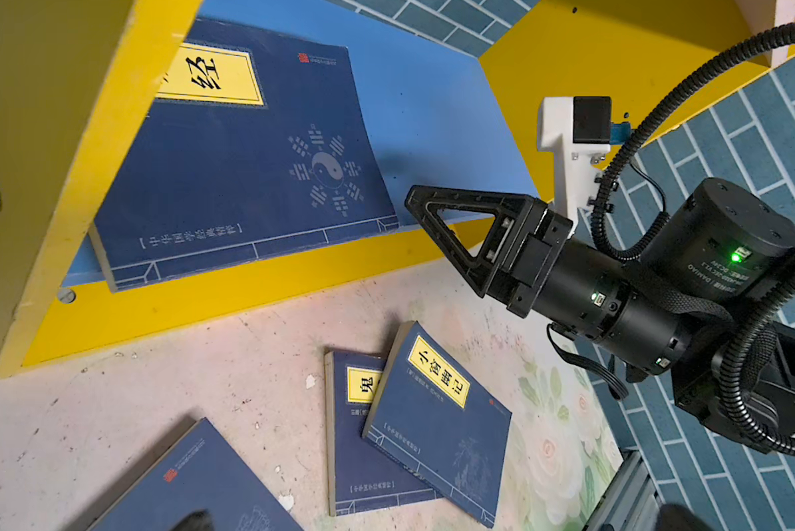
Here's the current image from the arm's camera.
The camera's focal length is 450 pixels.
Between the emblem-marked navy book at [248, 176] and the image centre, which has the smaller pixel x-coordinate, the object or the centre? the object
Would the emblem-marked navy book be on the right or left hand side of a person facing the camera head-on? right
